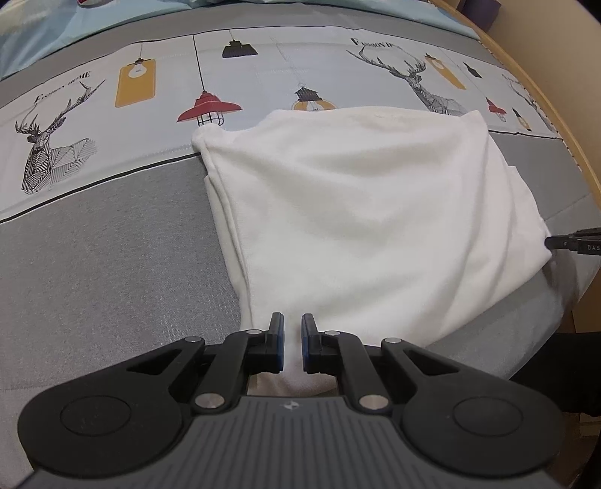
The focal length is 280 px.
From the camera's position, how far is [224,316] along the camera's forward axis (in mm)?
228

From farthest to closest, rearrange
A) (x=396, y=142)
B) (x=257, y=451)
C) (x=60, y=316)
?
(x=396, y=142), (x=60, y=316), (x=257, y=451)

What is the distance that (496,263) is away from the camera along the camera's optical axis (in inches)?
9.60

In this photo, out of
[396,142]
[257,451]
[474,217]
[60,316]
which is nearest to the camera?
[257,451]

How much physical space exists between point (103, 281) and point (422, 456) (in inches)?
10.65

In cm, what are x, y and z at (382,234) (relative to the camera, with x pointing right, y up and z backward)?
(7.7, 1.5, -23.5)

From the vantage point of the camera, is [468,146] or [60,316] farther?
[468,146]

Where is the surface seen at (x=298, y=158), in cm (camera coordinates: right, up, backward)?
(0.4, 8.6, -24.7)

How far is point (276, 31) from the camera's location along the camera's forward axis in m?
0.414

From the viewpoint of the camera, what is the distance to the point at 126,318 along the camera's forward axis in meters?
0.211

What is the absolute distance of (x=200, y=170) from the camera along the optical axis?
274 millimetres

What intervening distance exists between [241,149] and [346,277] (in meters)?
0.140

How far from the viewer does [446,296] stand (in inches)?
8.57

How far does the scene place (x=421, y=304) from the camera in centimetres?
20.7

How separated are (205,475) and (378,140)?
1.064 ft

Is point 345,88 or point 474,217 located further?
point 345,88

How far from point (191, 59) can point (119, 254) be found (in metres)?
0.330

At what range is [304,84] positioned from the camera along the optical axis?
1.164 ft

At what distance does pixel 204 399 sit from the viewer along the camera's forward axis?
60 millimetres

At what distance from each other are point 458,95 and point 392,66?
0.508 feet

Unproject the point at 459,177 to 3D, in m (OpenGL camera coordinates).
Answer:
(0.204, 0.091, -0.291)

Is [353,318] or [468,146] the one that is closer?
[353,318]

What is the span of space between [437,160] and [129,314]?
377mm
